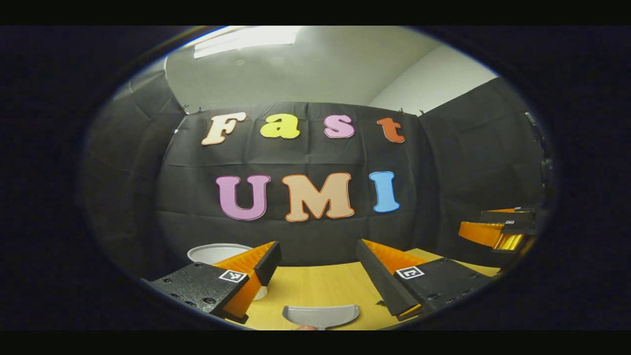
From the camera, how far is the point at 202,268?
0.064m

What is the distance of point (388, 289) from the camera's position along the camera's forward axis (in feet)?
0.207

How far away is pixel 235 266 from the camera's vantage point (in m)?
0.083

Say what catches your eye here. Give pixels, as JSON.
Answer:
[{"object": "grey dustpan", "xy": [320, 315]}, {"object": "yellow desktop", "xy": [316, 288]}]

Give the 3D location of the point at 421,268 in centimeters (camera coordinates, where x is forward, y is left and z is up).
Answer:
(6.4, -6.3, -6.1)

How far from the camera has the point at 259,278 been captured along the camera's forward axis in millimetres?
87

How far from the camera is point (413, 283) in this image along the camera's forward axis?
0.172 ft

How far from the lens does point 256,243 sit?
1.917 feet

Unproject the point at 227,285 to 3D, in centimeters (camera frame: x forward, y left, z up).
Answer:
(5.5, 4.6, -6.3)

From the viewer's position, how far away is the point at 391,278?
0.066 metres

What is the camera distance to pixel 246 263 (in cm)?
9.2
